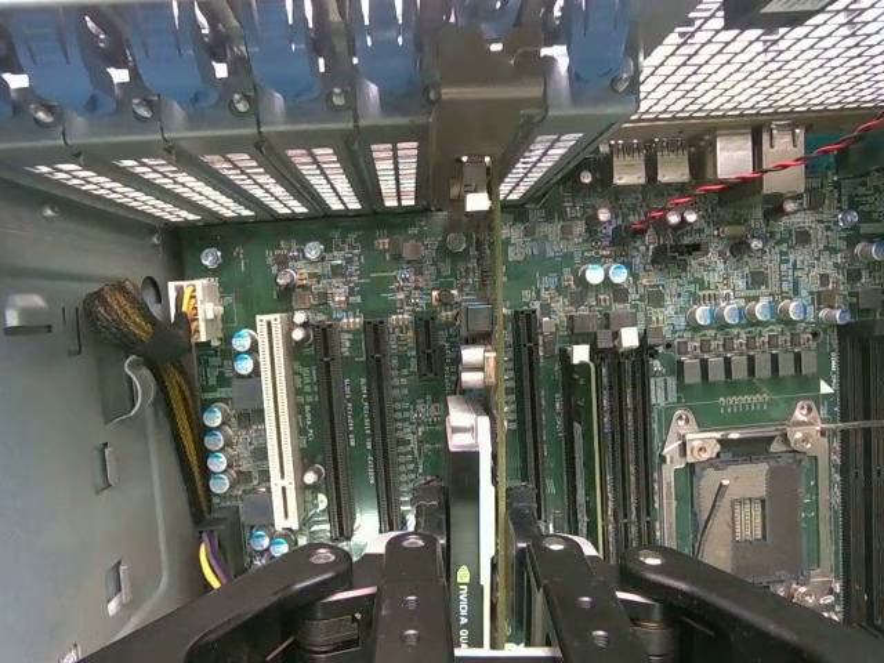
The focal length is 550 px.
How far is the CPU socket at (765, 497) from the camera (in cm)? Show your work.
Actual size ≈ 7.7 cm
Edges: (660, 499), (829, 497)
Size in pixels = sqrt((829 - 660)^2 + (499 - 497)^2) = 169 px
Depth = focal length * actual size / size in pixels = 550 * 7.7 / 169 = 25.1 cm
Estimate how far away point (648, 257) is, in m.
0.229
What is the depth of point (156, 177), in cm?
14.3
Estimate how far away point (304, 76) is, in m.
0.104
